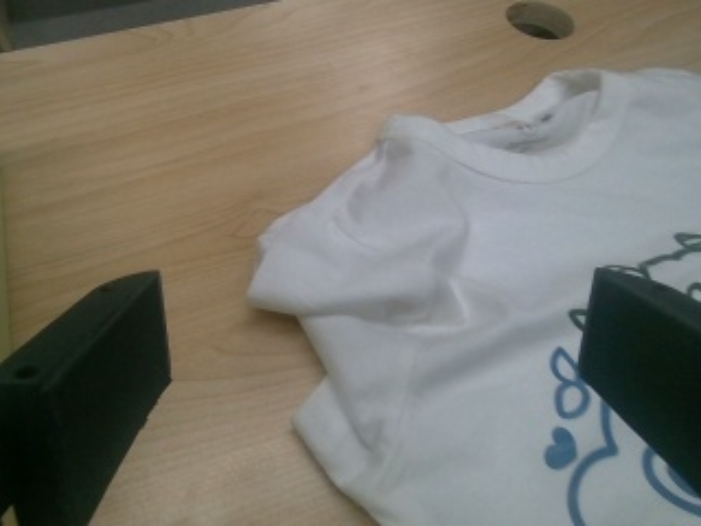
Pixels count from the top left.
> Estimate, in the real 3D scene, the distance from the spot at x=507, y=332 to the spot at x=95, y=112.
roughly 0.247 meters
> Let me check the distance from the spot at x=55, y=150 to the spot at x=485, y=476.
roughly 0.258 meters
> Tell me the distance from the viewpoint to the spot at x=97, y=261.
roughly 0.209 meters
